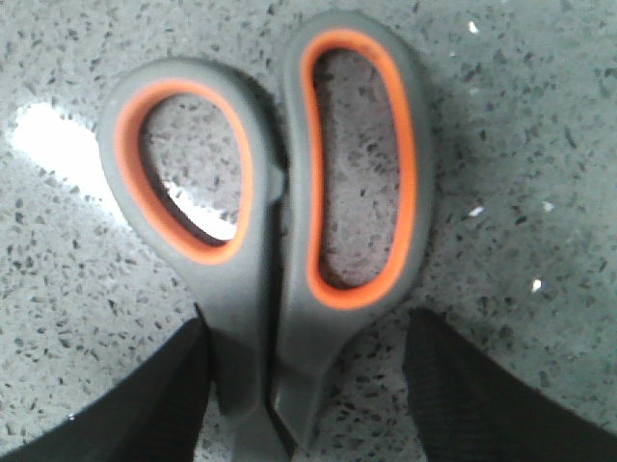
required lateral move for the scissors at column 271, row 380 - left
